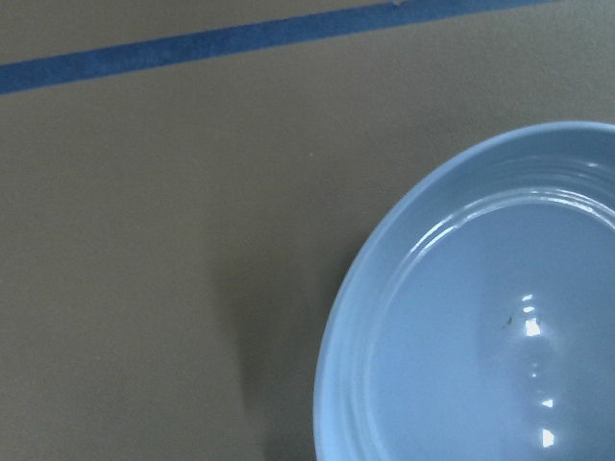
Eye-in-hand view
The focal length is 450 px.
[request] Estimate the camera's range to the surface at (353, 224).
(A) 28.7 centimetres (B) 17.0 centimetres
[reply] B
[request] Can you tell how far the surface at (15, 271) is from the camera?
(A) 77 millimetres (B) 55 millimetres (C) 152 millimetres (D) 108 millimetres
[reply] C
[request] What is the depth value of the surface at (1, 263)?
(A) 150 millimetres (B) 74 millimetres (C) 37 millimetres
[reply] A
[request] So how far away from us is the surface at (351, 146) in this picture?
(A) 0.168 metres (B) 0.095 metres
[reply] A
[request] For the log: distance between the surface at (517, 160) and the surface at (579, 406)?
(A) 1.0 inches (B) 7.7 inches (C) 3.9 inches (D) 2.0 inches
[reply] C
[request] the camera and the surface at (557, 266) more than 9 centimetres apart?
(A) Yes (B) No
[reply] A
